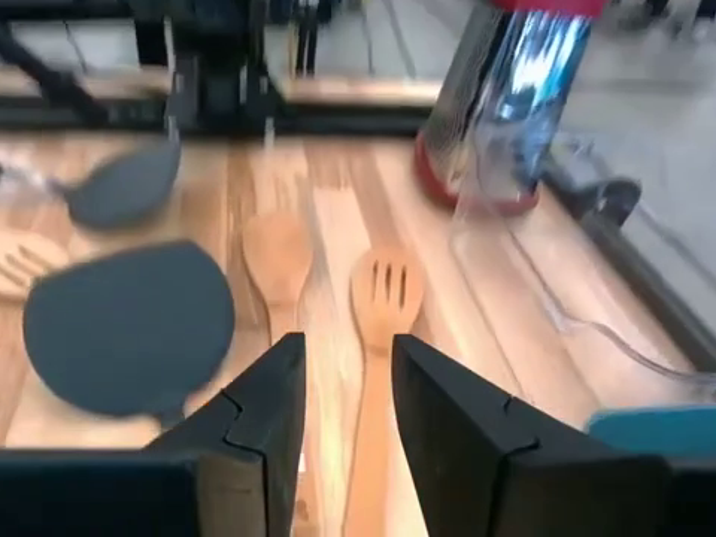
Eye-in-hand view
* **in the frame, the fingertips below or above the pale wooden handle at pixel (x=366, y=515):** Above.
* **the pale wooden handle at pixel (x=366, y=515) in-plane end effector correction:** Right: 1 in, down: 7 in.
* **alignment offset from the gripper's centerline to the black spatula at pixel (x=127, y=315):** Left: 5 in, down: 3 in.
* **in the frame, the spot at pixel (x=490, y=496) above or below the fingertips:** Below.
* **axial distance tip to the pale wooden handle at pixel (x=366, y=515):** 4 in.
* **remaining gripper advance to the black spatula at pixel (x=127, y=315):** 7 in.
